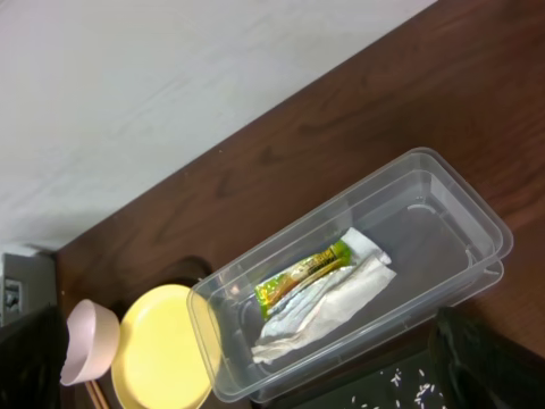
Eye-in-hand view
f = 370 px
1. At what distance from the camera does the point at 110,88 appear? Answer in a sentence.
The point at 110,88 is at a depth of 48.4 cm.
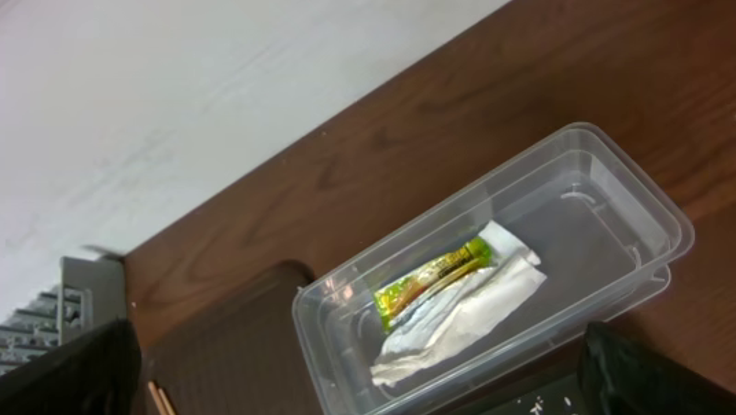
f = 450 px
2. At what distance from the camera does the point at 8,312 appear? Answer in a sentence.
The point at 8,312 is at a depth of 72.4 cm.
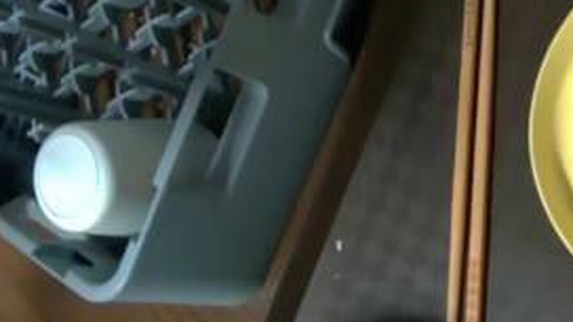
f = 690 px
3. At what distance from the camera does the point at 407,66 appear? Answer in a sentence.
The point at 407,66 is at a depth of 38.7 cm.
